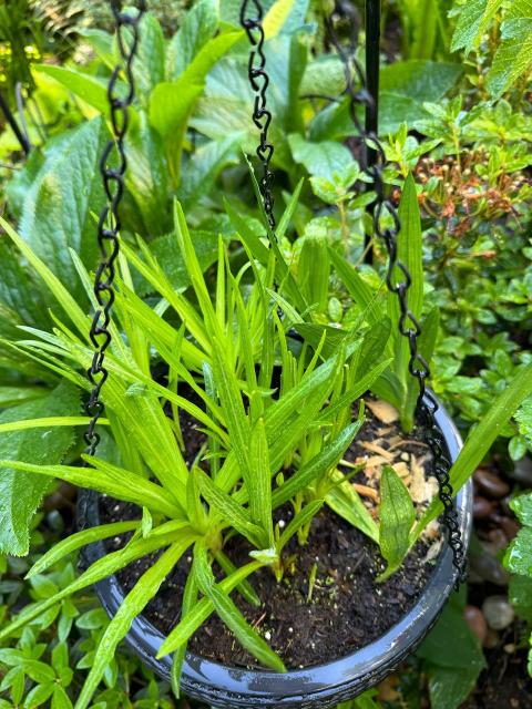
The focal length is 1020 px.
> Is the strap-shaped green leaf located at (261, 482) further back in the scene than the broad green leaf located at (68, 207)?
nope
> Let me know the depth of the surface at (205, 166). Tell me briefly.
It's 45.6 in away.
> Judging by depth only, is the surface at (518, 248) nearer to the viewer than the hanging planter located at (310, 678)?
nope
